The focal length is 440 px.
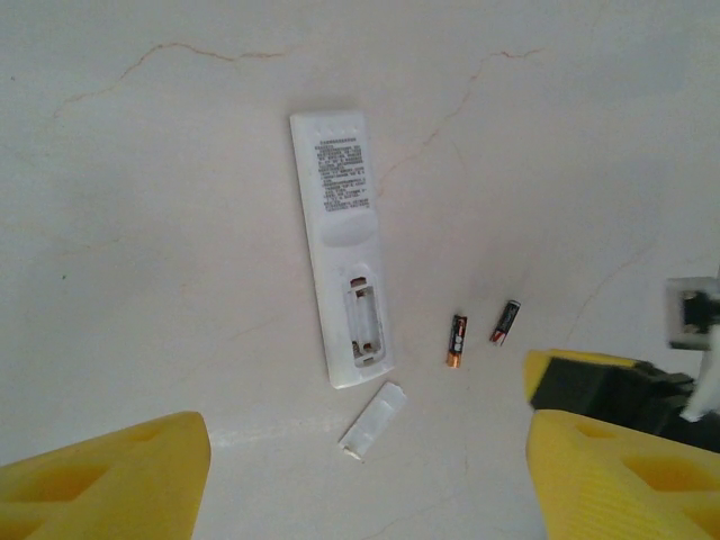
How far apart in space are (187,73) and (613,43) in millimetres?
392

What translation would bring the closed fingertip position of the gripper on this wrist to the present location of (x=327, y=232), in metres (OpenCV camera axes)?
(-0.022, -0.058, 0.181)

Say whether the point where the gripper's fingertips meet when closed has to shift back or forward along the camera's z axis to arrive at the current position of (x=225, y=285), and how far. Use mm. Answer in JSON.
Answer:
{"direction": "forward", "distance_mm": 172}

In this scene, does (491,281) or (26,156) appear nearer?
(26,156)

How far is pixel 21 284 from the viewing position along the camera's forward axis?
0.707 ft

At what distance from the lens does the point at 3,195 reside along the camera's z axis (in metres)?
0.21

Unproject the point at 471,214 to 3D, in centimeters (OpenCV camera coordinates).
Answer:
(8.9, -4.4, 35.5)

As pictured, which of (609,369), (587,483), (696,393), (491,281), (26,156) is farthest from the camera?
(491,281)

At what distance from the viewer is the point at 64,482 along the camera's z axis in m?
0.07

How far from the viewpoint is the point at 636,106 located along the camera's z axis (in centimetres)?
44.7

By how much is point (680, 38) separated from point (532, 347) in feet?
1.21

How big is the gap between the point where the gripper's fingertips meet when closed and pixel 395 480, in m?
0.29

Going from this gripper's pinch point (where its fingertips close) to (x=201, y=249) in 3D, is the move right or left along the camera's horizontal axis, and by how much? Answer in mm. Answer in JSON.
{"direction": "left", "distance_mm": 93}

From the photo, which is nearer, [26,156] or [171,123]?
[26,156]

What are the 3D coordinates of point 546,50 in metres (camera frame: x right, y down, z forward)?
(0.157, -0.186, 0.372)

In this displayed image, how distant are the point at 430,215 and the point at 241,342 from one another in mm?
165

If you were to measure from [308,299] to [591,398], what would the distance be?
0.600ft

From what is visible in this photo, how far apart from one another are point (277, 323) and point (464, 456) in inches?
8.76

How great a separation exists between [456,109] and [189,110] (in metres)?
0.19

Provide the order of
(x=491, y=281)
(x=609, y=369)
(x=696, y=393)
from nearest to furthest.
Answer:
(x=696, y=393)
(x=609, y=369)
(x=491, y=281)

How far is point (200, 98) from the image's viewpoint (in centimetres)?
24.4

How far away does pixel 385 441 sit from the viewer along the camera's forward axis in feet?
1.13

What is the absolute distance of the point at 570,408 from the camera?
0.27 metres

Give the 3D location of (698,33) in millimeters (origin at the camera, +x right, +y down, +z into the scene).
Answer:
(371, -260, 483)

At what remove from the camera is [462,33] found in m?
0.33

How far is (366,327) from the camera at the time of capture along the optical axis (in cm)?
29.9

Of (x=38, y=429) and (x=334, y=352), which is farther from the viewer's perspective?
(x=334, y=352)
